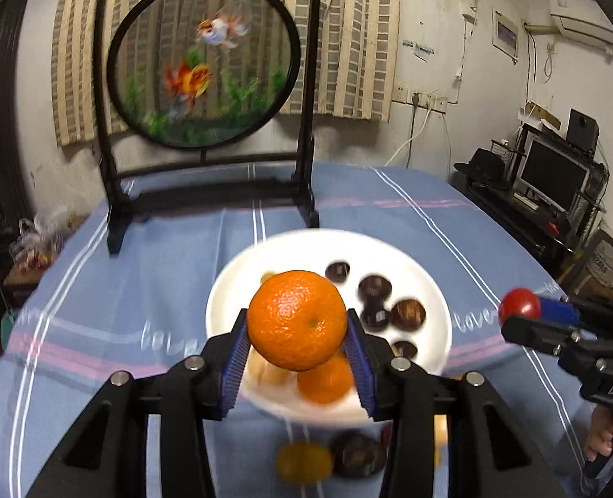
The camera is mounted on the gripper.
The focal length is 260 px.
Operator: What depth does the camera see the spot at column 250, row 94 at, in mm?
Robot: Approximately 340 millimetres.
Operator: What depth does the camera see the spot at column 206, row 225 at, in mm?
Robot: Approximately 403 millimetres.
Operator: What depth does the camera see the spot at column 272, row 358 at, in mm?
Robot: Approximately 96 millimetres.
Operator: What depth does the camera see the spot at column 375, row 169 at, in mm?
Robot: Approximately 633 millimetres.
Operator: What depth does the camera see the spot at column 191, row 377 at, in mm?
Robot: Approximately 67 millimetres.
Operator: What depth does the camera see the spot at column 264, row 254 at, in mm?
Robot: Approximately 323 millimetres.
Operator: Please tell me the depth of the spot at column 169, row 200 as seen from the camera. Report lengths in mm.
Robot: Around 394 millimetres.
